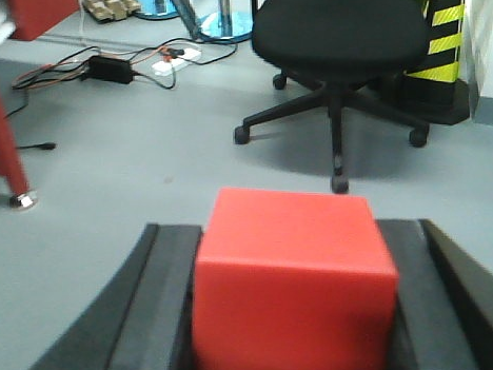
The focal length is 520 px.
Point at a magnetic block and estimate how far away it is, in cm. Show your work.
Location: (296, 276)
Opposite edges: (195, 286), (396, 286)
Size in pixels = 396 - 195 = 201 px
Actual size ≈ 3.2 cm
Distance from the camera = focal length · actual size / size in pixels = 520 · 3.2 / 201 = 8.3 cm
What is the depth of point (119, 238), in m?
1.381
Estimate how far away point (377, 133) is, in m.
1.812
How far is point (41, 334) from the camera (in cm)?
114.8
